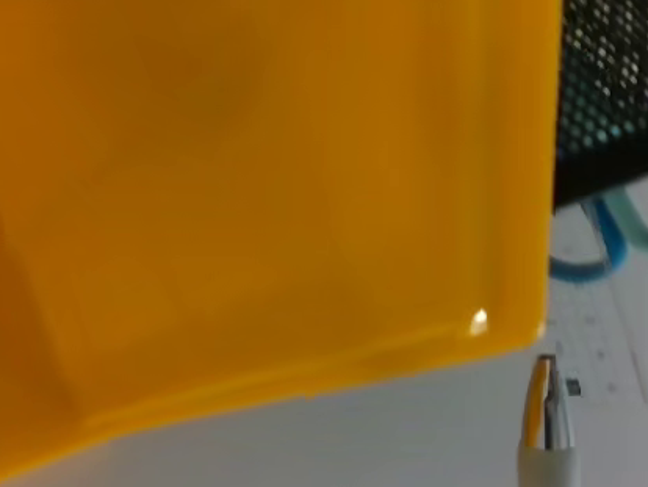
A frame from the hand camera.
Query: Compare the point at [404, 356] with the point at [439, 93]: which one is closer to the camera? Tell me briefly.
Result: Should be the point at [439, 93].
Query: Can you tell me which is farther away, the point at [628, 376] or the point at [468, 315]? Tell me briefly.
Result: It would be the point at [628, 376].
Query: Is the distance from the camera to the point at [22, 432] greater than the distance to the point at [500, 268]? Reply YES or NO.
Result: YES
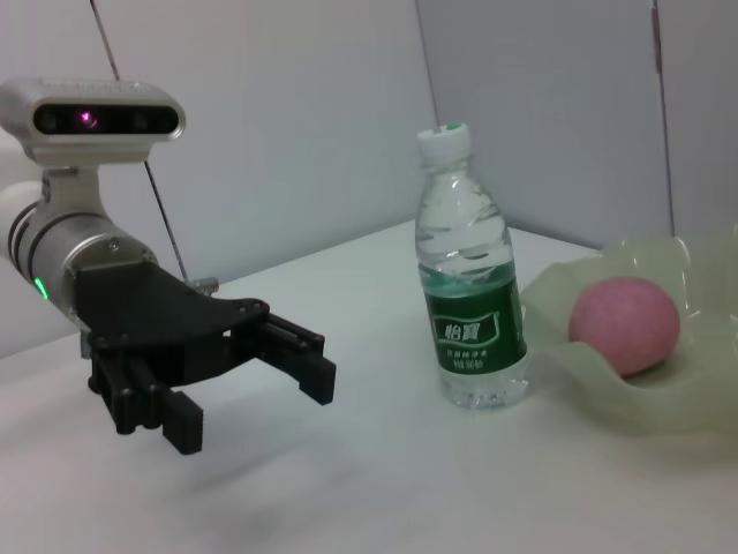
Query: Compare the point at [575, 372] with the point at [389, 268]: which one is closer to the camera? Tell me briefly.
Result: Should be the point at [575, 372].
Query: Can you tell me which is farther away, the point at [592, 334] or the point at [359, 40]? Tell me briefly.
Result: It would be the point at [359, 40].
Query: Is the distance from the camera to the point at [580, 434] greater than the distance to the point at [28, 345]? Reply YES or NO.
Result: NO
